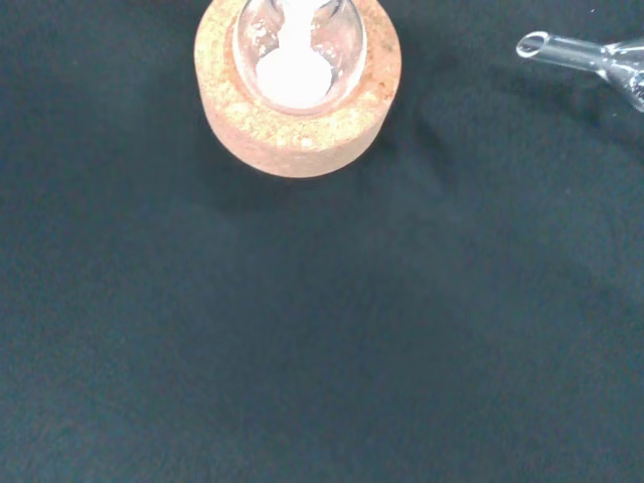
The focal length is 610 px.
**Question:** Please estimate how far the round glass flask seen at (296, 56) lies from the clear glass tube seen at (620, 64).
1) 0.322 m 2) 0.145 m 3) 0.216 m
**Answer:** 2

